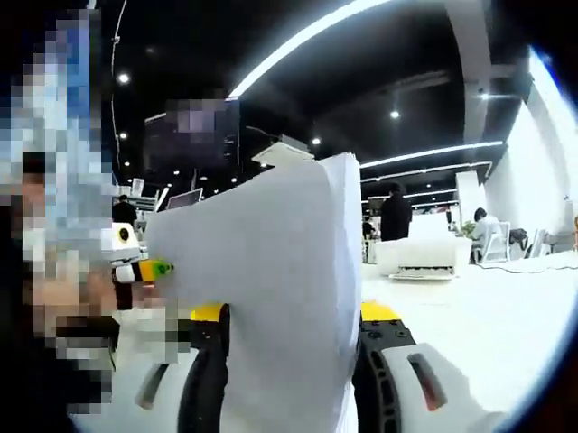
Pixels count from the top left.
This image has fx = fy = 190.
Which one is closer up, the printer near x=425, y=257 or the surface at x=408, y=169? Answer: the printer near x=425, y=257
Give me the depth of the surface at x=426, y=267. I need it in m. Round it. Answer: 0.61 meters
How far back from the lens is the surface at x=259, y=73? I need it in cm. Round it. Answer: 151 centimeters
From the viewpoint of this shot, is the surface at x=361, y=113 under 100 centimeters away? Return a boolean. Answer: false
